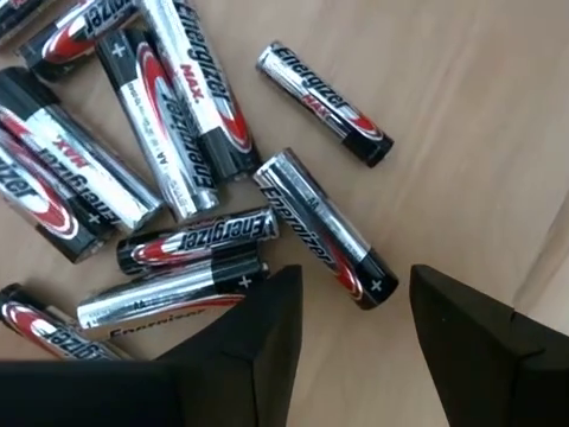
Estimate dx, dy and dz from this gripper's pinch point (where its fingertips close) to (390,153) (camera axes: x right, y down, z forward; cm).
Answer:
(1.0, -3.8, 0.3)

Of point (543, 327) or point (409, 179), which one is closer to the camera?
point (543, 327)

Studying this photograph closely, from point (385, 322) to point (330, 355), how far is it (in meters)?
0.02

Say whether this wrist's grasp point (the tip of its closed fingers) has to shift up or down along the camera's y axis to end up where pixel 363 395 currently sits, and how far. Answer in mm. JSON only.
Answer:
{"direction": "down", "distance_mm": 36}

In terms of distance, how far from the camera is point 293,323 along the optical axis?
9.7 cm

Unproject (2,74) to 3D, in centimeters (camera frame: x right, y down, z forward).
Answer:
(-6.7, -3.3, 9.8)

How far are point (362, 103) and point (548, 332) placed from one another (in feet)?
0.24

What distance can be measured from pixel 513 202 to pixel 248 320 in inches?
3.57

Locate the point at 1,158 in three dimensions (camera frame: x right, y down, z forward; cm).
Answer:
(-6.8, -1.3, 10.0)

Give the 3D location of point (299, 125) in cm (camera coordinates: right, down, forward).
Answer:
(0.4, -2.5, 11.0)

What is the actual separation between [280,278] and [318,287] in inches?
0.87

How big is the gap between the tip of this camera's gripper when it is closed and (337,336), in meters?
0.02

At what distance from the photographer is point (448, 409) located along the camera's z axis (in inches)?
3.15

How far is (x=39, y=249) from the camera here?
0.11 m

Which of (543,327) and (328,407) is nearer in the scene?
(543,327)

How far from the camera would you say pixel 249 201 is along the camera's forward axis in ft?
0.37

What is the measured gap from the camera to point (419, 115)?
11.0 centimetres

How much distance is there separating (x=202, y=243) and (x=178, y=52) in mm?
48

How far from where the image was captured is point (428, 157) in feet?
0.36

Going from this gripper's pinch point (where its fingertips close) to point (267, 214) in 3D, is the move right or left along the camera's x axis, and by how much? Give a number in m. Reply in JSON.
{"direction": "left", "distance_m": 0.025}

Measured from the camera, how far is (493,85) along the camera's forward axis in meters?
0.11

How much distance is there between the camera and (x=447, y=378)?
80 mm

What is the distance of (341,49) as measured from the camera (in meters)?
0.11

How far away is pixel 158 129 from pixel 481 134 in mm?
92
